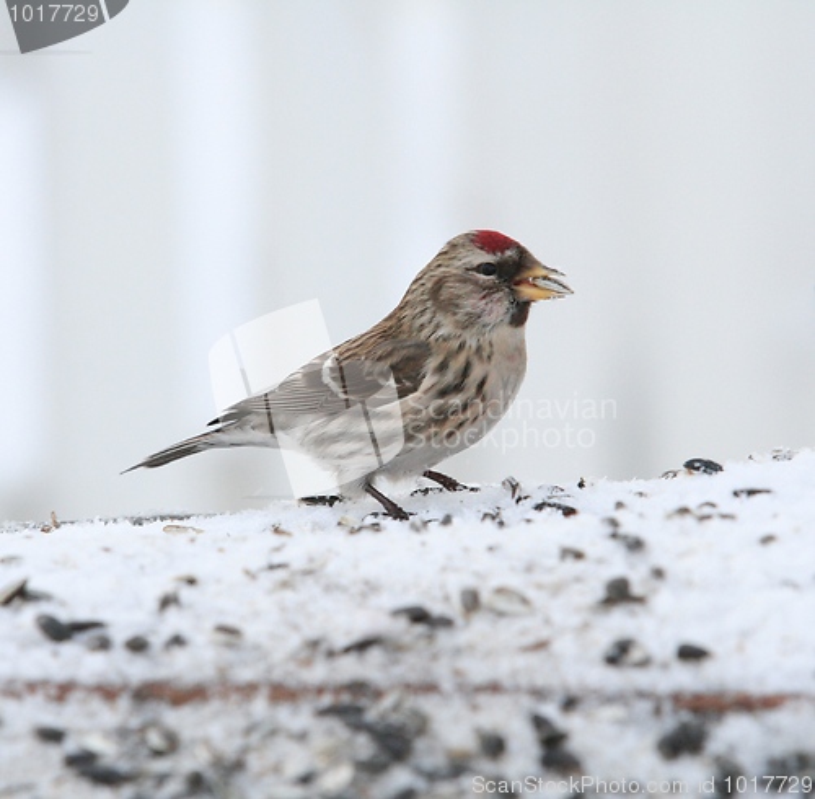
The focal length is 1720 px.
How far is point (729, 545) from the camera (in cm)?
33.0
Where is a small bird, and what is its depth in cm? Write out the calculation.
Position in the image: (405, 377)
Endpoints: (131, 468), (561, 276)
Size in pixels = √((561 − 131)² + (468 − 276)²) = 471 px
True size ≈ 12.6 cm
Distance from the camera = focal length × true size ÷ size in pixels = 1720 × 12.6 ÷ 471 = 46.0 cm
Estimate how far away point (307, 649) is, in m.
0.306
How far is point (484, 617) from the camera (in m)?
0.311
